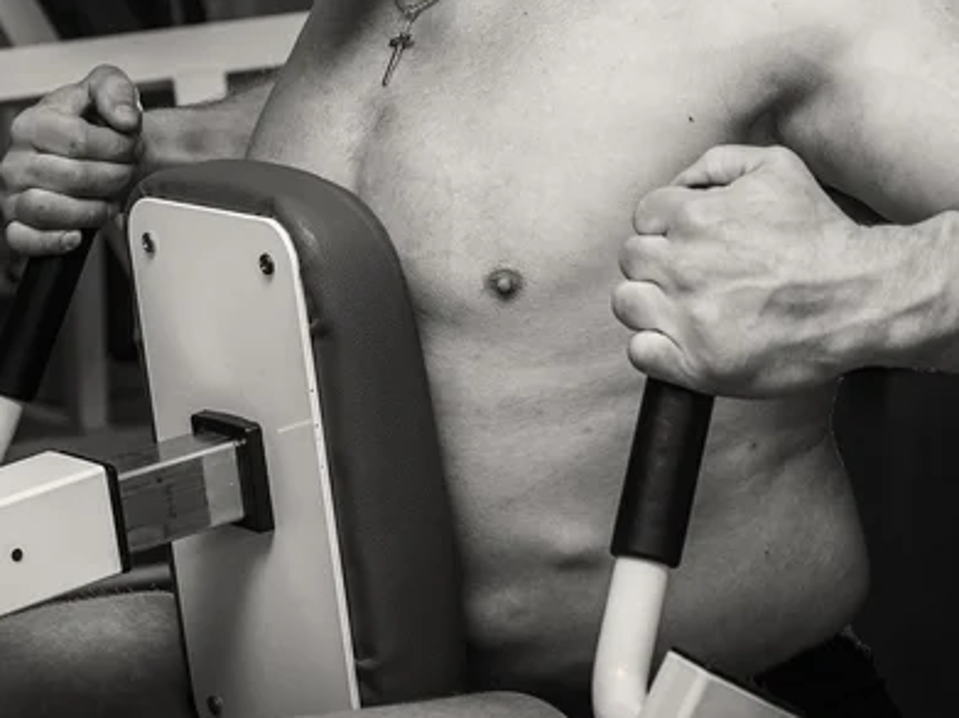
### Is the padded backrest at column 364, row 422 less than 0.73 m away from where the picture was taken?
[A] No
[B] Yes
A

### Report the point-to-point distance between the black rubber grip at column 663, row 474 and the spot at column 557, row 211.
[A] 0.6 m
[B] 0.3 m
B

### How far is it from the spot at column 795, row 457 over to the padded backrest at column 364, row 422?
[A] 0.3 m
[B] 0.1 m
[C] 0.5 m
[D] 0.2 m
A

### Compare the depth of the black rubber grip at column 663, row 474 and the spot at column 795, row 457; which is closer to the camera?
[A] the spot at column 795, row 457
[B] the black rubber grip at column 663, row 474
B

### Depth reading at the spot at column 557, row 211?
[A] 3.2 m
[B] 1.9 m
B

